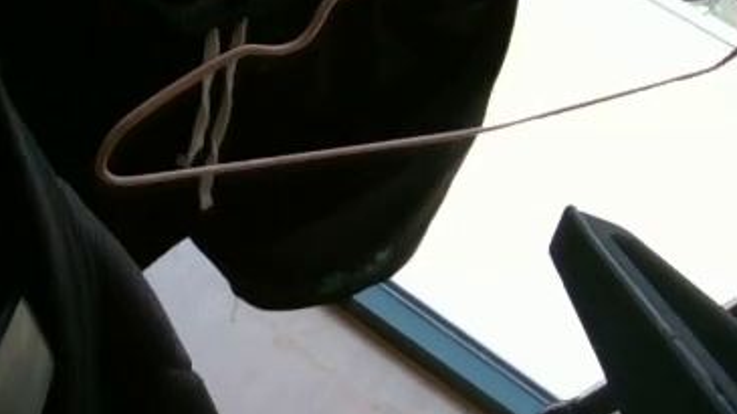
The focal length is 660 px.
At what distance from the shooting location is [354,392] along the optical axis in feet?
4.617

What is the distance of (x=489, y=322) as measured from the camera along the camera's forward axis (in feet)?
4.911

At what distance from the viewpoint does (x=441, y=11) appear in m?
0.515

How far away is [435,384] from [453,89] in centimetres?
105.0

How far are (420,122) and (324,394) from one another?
36.86 inches

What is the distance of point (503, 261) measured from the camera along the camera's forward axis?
1.394 meters

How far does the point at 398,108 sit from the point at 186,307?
96.9cm

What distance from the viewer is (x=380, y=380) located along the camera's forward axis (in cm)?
144.6

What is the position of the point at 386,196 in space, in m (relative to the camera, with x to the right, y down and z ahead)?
(0.015, -0.009, 0.645)

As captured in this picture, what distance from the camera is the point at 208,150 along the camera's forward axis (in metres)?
0.512

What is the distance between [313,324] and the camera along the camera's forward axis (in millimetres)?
1475

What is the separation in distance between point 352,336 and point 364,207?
897mm

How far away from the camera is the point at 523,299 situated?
1.420 metres

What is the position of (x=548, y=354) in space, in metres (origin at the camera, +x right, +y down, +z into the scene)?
(0.381, 0.320, 1.465)

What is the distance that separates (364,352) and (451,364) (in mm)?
191

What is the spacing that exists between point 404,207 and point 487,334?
0.923 m

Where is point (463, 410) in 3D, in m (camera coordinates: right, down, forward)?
(0.206, 0.454, 1.474)

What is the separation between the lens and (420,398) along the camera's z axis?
4.771ft
